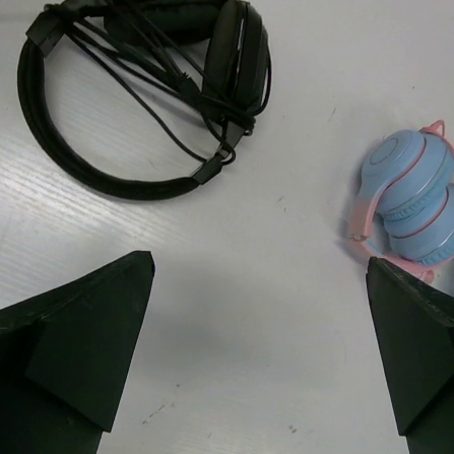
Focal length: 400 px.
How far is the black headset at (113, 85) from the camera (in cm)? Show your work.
Physical size ≈ 17.9 cm
Edges: (18, 85), (270, 85)
Size in the image = 270 - 18 = 252 px
Depth = focal length * physical size / size in the image = 400 * 17.9 / 252 = 28.4 cm
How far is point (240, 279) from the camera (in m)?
0.35
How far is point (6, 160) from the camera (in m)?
0.29
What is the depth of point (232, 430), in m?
0.34
